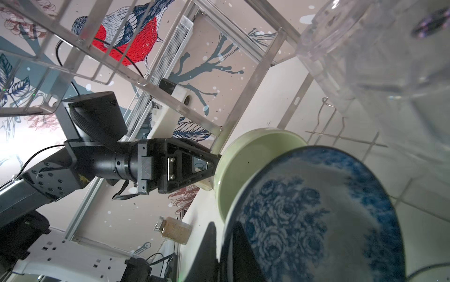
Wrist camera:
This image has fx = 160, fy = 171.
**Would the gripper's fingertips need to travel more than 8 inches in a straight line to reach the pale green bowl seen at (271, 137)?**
no

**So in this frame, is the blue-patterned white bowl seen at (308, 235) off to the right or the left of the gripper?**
right

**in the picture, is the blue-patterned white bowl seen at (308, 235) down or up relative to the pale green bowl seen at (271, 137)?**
down

